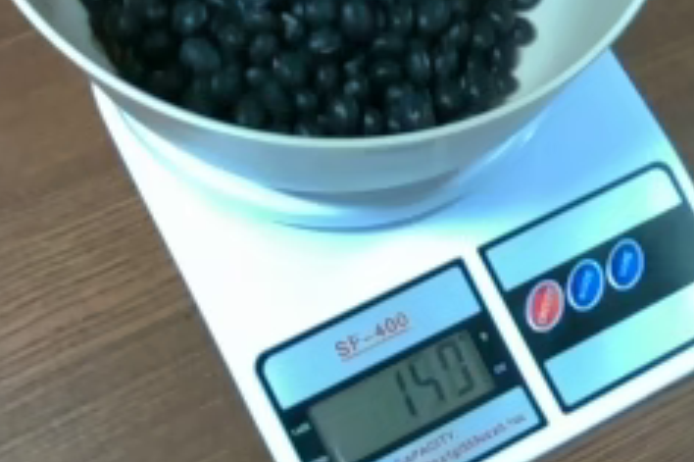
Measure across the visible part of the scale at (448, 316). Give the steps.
Real size ≈ 15.0 cm
Edge pixels: (213, 330), (646, 104)
Size in pixels = sqrt((646 - 213)^2 + (330 - 104)^2) = 488 px
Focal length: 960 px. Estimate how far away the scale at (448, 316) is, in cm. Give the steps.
Depth = focal length * real size / size in pixels = 960 * 15.0 / 488 = 29.5 cm
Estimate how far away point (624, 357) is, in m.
0.286
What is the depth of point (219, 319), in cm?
26.9
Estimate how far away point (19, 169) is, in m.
0.297
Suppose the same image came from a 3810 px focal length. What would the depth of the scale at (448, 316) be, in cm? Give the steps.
Depth = focal length * real size / size in pixels = 3810 * 15.0 / 488 = 117.1 cm
